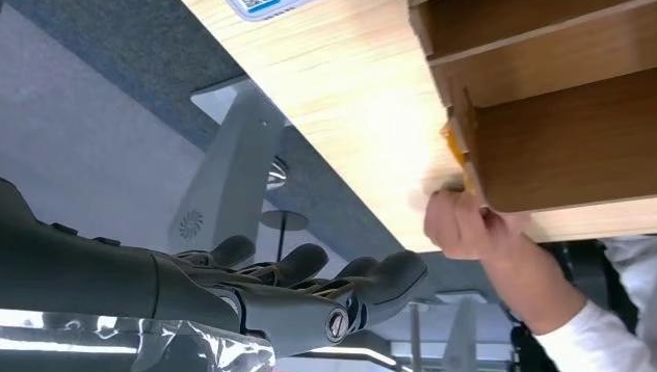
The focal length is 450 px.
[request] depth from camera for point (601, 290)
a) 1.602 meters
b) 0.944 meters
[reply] b) 0.944 meters
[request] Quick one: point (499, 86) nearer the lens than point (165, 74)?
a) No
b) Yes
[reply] b) Yes
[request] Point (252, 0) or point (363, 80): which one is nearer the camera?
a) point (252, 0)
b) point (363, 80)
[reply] a) point (252, 0)
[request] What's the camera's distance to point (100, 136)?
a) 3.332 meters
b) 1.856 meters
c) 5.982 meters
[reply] b) 1.856 meters
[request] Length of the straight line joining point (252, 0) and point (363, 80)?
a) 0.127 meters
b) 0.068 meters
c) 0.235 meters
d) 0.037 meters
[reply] a) 0.127 meters
